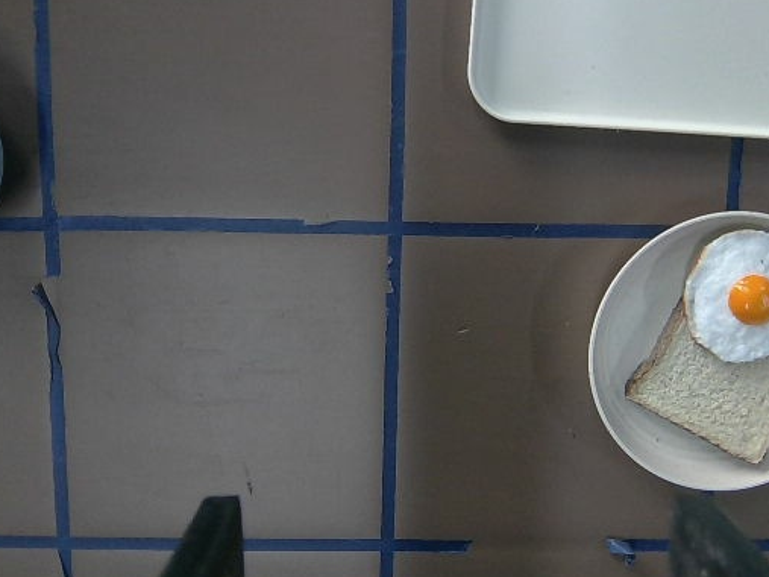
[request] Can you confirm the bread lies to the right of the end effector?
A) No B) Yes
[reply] B
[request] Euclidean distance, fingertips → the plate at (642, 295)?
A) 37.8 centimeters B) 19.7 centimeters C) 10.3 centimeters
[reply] A
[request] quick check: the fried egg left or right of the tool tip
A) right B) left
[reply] A
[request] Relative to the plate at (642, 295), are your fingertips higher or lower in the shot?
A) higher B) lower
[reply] B
